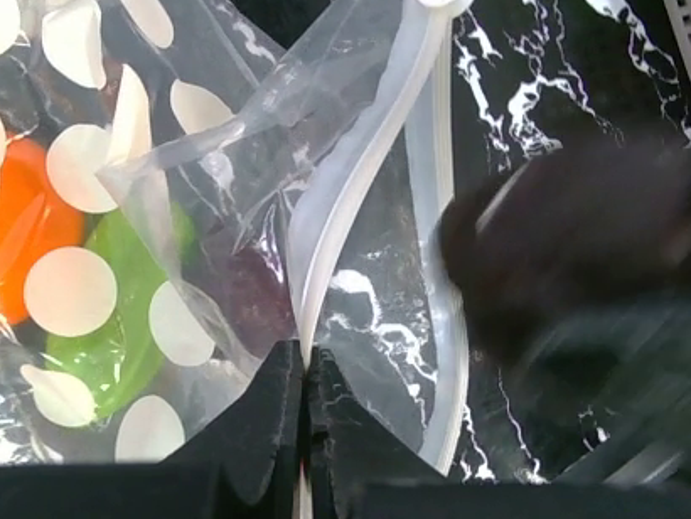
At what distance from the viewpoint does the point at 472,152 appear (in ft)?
1.172

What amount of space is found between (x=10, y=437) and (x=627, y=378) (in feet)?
0.753

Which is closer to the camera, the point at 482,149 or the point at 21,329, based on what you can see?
the point at 21,329

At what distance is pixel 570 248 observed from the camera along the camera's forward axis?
111 millimetres

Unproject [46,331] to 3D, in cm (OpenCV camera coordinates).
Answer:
(-10.7, 2.6, 22.8)

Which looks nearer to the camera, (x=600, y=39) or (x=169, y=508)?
(x=169, y=508)

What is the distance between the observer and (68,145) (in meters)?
0.225

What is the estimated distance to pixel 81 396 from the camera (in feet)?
0.786

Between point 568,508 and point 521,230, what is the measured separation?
8.6cm

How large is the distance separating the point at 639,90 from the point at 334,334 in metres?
0.236

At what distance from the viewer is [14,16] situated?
0.225m

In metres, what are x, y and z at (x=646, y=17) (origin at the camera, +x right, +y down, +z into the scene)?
(0.176, -0.141, 0.393)

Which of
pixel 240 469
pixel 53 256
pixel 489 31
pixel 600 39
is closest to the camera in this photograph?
pixel 240 469

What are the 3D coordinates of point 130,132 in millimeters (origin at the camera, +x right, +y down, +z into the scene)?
(-76, -45, 230)

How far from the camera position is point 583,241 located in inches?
4.35

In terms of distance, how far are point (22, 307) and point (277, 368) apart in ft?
0.476

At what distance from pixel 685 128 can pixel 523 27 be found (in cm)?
12.8

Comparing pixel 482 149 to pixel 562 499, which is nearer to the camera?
pixel 562 499

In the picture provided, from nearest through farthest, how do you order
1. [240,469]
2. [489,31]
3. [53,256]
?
1. [240,469]
2. [53,256]
3. [489,31]

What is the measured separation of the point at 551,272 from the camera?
0.112 m

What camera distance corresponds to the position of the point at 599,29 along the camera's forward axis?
0.382 m

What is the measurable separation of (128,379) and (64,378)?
0.079ft

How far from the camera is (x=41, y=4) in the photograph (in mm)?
229
